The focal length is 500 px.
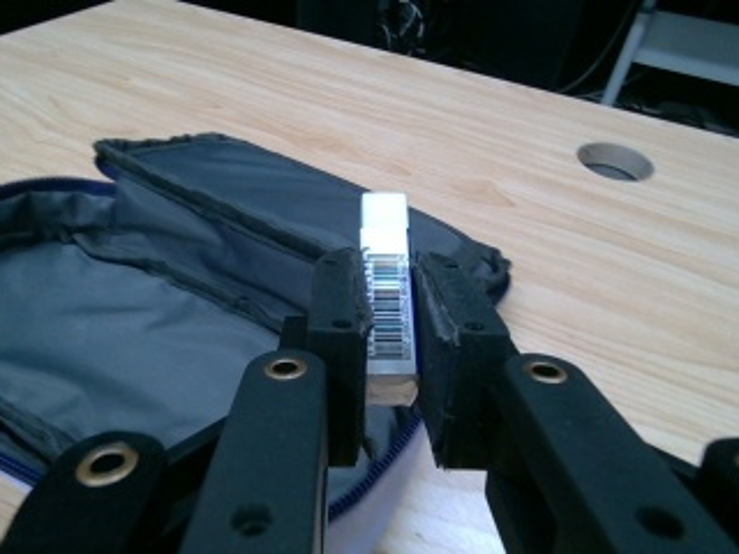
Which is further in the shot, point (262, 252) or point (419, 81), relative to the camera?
point (419, 81)

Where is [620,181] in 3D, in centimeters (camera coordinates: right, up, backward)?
(16.2, 6.2, -33.3)

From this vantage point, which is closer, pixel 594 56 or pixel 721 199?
pixel 721 199

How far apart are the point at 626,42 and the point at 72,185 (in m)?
1.52

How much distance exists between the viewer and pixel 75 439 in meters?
0.17

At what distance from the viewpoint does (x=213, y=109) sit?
372 millimetres

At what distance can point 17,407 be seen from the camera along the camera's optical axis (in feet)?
0.57

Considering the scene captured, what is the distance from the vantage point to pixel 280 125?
1.177ft

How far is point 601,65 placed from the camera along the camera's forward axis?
1507 mm

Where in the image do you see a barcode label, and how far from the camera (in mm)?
(384,287), 100 mm

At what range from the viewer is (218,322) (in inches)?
8.66

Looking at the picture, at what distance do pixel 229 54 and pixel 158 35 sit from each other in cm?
8.4

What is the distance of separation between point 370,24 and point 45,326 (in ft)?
5.20

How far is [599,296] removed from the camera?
10.05 inches

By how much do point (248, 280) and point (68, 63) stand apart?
33.6 cm

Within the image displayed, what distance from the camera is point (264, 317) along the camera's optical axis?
21.9 cm

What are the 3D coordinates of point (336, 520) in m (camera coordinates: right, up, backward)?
(-0.009, -0.062, -0.126)
